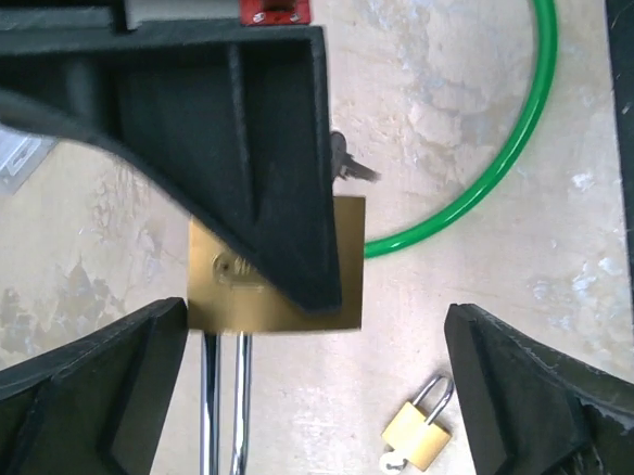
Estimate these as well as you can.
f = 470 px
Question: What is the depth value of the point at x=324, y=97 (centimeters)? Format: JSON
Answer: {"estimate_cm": 12.8}

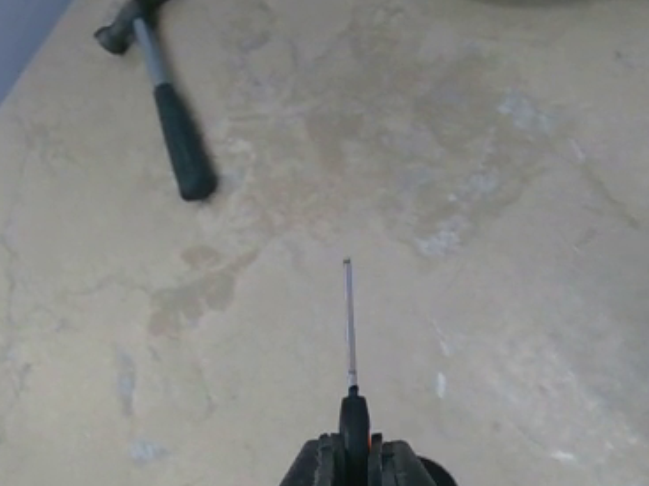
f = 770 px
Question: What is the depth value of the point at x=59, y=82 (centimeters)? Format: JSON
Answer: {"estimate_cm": 53.2}

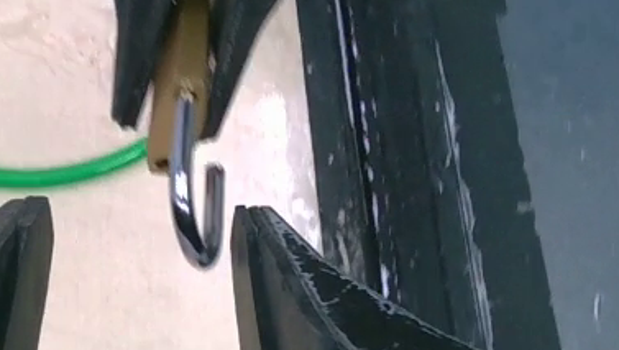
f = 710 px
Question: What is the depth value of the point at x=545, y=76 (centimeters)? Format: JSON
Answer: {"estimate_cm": 54.5}

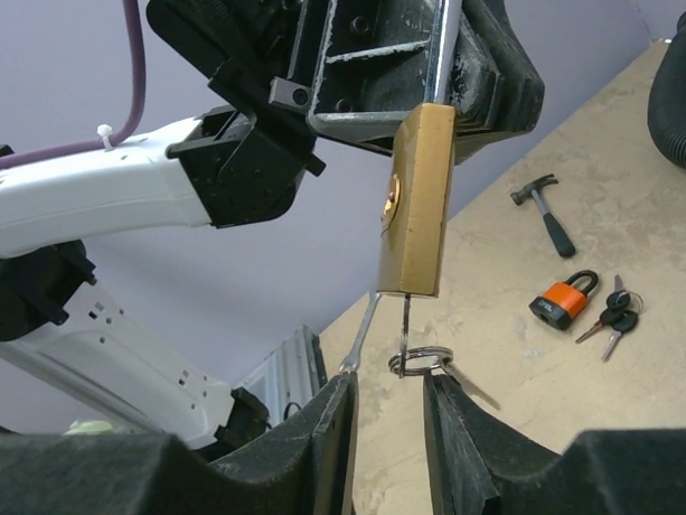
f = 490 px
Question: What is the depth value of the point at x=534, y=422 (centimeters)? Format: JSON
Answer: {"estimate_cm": 42.5}

